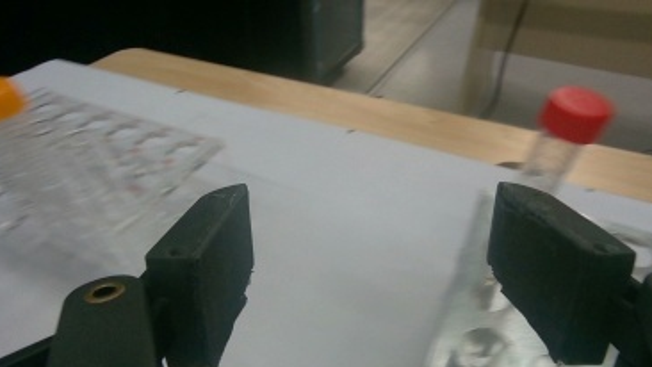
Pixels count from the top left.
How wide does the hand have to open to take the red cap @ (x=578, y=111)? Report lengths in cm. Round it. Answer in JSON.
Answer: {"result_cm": 2}
